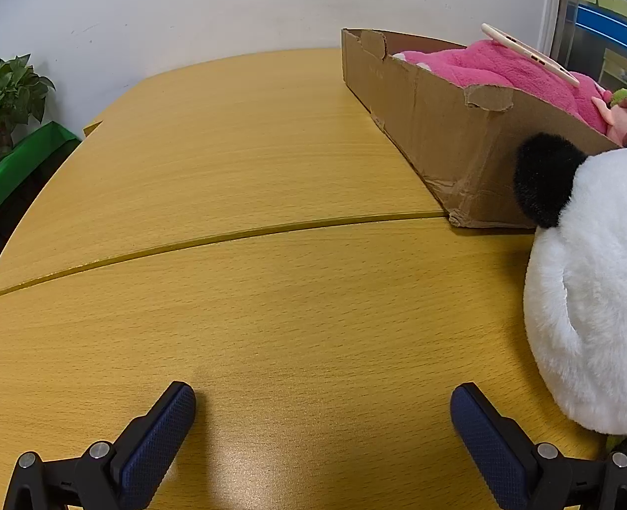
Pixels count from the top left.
Q1. How far away from the viewer does the cardboard box at <433, 127> sit, in cm?
A1. 17.2 centimeters

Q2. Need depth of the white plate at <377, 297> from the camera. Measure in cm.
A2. This photo doesn't show any white plate.

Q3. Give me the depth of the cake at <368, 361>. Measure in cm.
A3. I can't see the cake here.

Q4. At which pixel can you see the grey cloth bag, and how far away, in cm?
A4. I don't see the grey cloth bag anywhere in the frame.

Q5. Where in the image can you see the wooden table?
A5. <229, 301>

